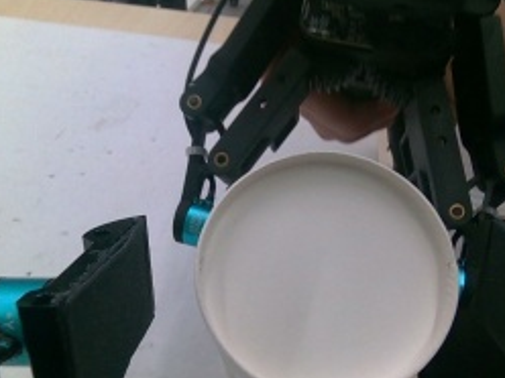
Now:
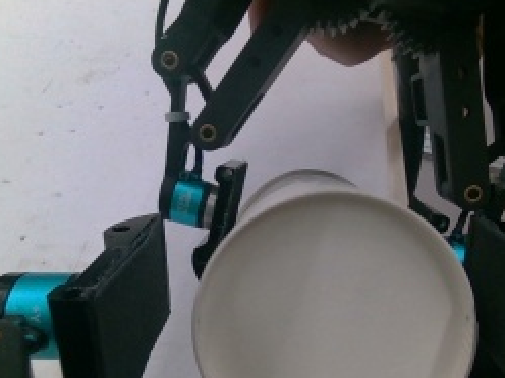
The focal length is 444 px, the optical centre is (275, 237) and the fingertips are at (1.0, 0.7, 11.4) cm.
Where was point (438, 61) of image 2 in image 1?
[416, 105]
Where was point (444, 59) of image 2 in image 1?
[421, 103]
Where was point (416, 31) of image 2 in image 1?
[396, 81]
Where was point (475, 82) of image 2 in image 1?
[448, 119]
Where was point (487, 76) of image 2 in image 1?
[460, 121]
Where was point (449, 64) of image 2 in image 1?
[424, 105]
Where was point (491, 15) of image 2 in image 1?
[461, 72]
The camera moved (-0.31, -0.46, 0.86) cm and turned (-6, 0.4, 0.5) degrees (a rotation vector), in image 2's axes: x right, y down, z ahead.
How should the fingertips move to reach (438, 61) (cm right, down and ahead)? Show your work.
Same point in image 1: (416, 105)
Lens distortion: small
Corrected for the turn = (416, 105) rotated by (6, -0.4, -0.5) degrees = (416, 52)
Shift in x = 416 - 438 = -22 px
Pixels from centre = 416 - 275 = 141 px
Depth = (focal length × move right - pixels from centre × move ahead) / shift = (444 × (-0.31) - 141 × 0.86) / (-22) = (-137.64 - 121.26) / (-22) = -258.9 / (-22) = 11.8 cm
Right of the camera = (x - centre x) × depth / focal length = (438 - 275) × 11.8 / 444 = 4.3 cm
Down from the camera = (y - centre y) × depth / focal length = (61 - 237) × 11.8 / 444 = -4.7 cm
From the fingertips = (right, down, depth) - fingertips = (4.3, -4.7, 11.8) - (1.0, 0.7, 11.4) = (3.3, -5.4, 0.4) cm
Between the fingers? no
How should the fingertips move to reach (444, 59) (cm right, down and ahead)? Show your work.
Same point in image 1: (421, 103)
Lens distortion: small
Corrected for the turn = (421, 103) rotated by (6, -0.4, -0.5) degrees = (422, 49)
Shift in x = 422 - 444 = -22 px
Pixels from centre = 422 - 275 = 147 px
Depth = (focal length × move right - pixels from centre × move ahead) / shift = (444 × (-0.31) - 147 × 0.86) / (-22) = (-137.64 - 126.42) / (-22) = -264.06 / (-22) = 12.0 cm
Right of the camera = (x - centre x) × depth / focal length = (444 - 275) × 12.0 / 444 = 4.6 cm
Down from the camera = (y - centre y) × depth / focal length = (59 - 237) × 12.0 / 444 = -4.8 cm
From the fingertips = (right, down, depth) - fingertips = (4.6, -4.8, 12.0) - (1.0, 0.7, 11.4) = (3.6, -5.5, 0.6) cm
Between the fingers? no
